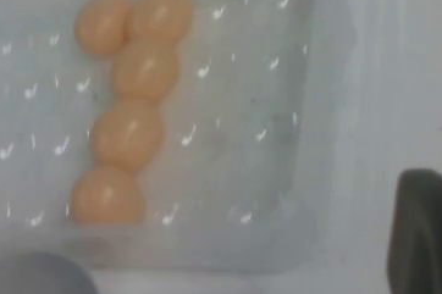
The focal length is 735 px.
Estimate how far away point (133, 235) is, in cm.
41.4
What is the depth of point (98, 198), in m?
0.41
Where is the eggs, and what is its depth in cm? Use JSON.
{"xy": [130, 134], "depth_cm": 45.0}
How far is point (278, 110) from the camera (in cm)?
45.0
